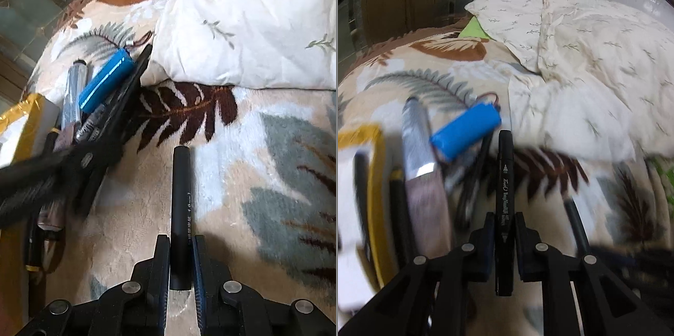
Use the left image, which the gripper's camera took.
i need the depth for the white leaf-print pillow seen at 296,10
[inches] 3.6 in
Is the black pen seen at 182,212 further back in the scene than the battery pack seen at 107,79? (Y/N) N
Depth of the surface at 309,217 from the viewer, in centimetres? 9.6 cm
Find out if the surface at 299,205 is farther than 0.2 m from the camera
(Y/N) N
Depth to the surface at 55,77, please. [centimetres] 30.9 cm
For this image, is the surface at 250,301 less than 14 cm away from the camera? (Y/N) Y
